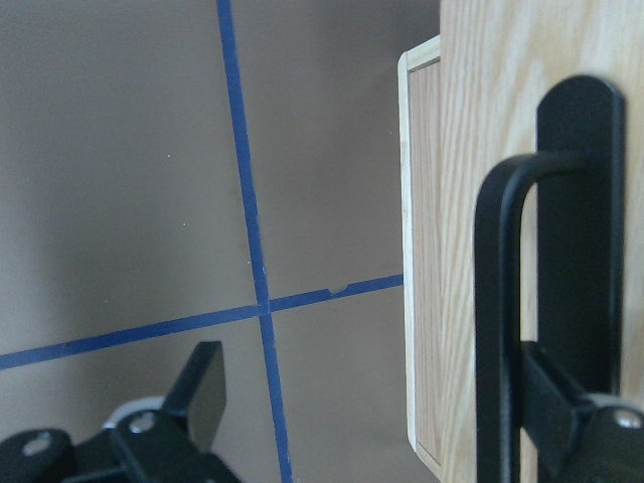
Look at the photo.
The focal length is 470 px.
Which is nearer to the camera, would you say: the point at 233,443 or the point at 553,377?
1. the point at 233,443 2. the point at 553,377
2
ok so the point at 282,39 and the point at 194,418, which one is further away from the camera in this shot
1. the point at 194,418 2. the point at 282,39
2
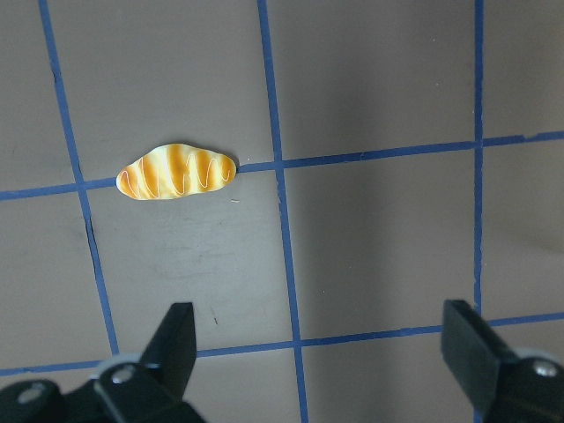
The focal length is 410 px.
Which is nearer to the camera, would you say: the point at 52,144 or the point at 326,394?
1. the point at 326,394 2. the point at 52,144
2
ok so the point at 261,32 and the point at 156,369, which one is further away from the camera in this shot
1. the point at 156,369 2. the point at 261,32
2
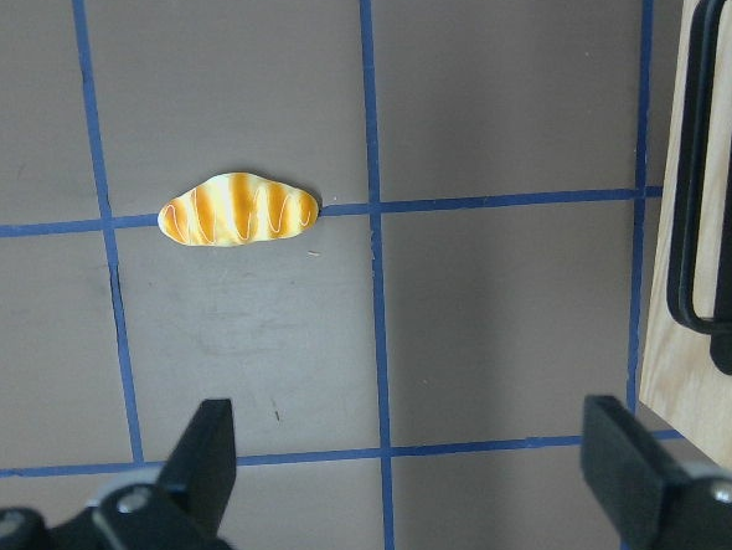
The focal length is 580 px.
Which is nearer to the camera, would you say: the point at 475,3 or the point at 707,347?
1. the point at 707,347 2. the point at 475,3
1
ok so the point at 163,41 and the point at 728,127, which one is further away from the camera in this shot
1. the point at 163,41 2. the point at 728,127
1
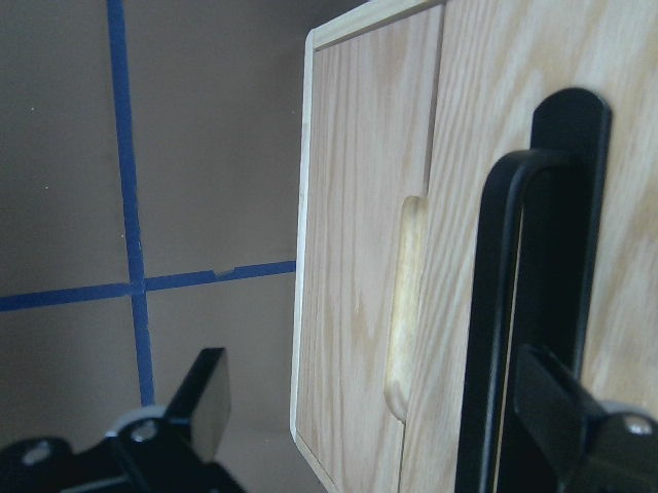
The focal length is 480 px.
Which is nearer to the camera, would you say: the point at 179,98 or the point at 563,108?
1. the point at 179,98 2. the point at 563,108
2
ok so the point at 333,201 and the point at 512,301, which one is further away from the camera in this shot
1. the point at 512,301 2. the point at 333,201
2
